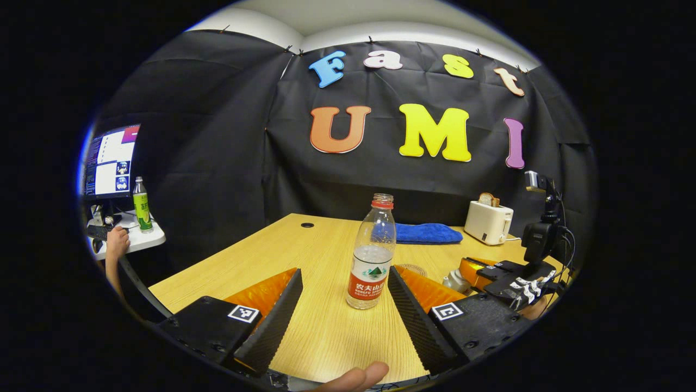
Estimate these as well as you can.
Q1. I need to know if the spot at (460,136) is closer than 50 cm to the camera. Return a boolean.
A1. False

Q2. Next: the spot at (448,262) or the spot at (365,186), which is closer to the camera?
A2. Of the spot at (448,262) and the spot at (365,186), nearest the camera position is the spot at (448,262).

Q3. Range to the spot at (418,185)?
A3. Along the camera's viewing axis, the spot at (418,185) is 68.4 cm out.

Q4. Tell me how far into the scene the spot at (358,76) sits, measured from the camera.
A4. From the lens, the spot at (358,76) is about 71.1 cm away.

